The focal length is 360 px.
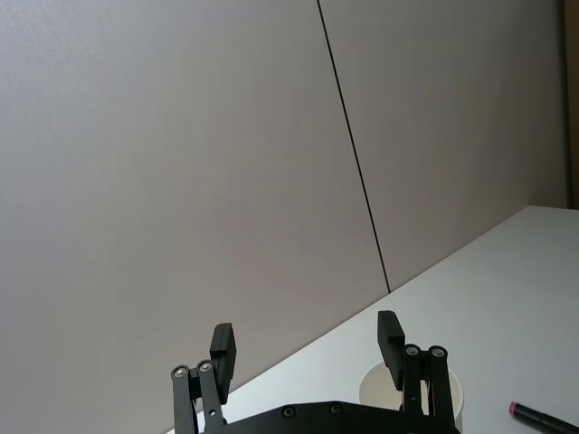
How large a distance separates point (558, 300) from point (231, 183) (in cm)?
50.3

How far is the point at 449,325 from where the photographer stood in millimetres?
532

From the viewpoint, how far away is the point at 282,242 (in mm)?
538

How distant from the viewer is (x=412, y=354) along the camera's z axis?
15.6 centimetres

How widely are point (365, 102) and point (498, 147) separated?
1.178 ft

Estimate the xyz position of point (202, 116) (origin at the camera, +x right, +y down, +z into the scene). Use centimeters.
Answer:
(-11.5, -12.3, 46.0)

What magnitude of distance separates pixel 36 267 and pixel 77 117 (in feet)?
0.571

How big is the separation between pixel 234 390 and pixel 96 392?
0.612 ft

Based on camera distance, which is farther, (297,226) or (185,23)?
(297,226)

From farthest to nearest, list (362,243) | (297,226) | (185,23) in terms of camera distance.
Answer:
(362,243)
(297,226)
(185,23)

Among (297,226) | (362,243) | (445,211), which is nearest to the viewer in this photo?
(297,226)

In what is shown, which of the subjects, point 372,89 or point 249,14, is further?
point 372,89

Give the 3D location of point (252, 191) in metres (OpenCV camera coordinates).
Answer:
(-0.054, -0.029, 0.505)

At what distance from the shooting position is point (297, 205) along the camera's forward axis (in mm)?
541

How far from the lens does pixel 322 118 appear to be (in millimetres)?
542

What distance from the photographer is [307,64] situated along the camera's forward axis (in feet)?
1.701

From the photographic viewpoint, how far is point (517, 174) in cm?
77.9

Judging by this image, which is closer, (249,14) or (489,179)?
(249,14)

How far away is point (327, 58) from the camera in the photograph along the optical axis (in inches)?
20.97

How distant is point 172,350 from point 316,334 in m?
0.231

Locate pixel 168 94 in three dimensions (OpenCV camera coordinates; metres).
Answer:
(-0.151, -0.144, 0.438)

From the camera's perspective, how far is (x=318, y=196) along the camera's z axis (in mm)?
557

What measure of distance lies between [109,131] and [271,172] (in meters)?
0.214
